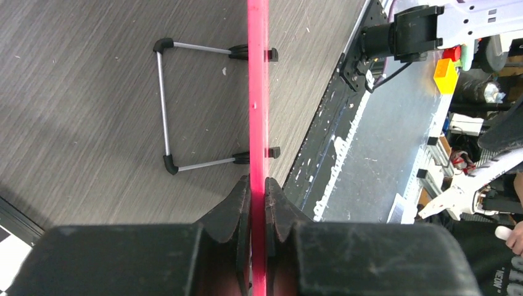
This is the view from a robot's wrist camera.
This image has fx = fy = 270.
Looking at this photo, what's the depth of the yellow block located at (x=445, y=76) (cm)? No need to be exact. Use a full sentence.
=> Looking through the camera, the yellow block located at (x=445, y=76) is about 78 cm away.
